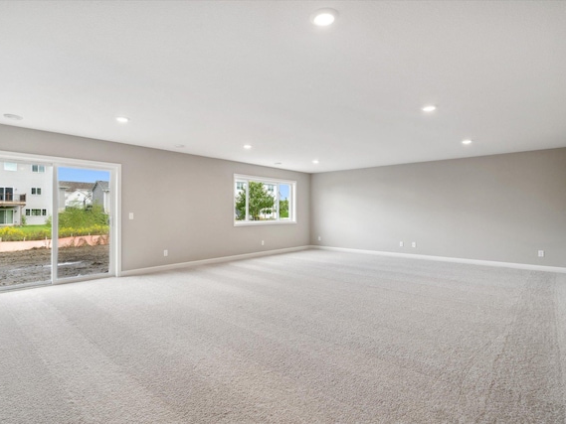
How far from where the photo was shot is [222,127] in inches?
180

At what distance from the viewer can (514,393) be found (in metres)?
2.10

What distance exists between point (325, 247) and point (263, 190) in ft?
8.86

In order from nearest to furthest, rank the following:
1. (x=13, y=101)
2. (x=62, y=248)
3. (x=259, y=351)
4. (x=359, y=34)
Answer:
(x=359, y=34) < (x=259, y=351) < (x=13, y=101) < (x=62, y=248)

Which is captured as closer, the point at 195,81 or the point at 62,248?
the point at 195,81

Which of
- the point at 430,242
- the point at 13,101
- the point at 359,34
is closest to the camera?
the point at 359,34

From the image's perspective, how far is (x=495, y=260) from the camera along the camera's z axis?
268 inches

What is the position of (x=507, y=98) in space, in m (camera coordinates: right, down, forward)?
(2.48, -1.25, 3.51)

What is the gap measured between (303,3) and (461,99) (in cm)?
250

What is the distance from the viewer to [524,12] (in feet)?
6.53

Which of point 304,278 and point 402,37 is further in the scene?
point 304,278

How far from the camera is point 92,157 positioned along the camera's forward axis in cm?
514

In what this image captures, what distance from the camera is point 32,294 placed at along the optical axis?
168 inches

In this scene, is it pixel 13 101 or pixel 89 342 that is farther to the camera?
pixel 13 101

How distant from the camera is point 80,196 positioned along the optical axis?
5.11m

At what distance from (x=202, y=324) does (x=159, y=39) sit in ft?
8.76

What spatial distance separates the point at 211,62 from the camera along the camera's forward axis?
8.52 ft

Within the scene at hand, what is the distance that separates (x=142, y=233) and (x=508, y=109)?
19.6ft

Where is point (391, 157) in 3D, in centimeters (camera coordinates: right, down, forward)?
(245, -124, 712)

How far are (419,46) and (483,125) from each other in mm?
2891

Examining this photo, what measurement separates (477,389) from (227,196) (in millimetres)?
6055

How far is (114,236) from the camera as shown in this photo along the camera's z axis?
5430mm

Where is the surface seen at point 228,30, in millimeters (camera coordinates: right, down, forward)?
(-385, -1271, 2141)
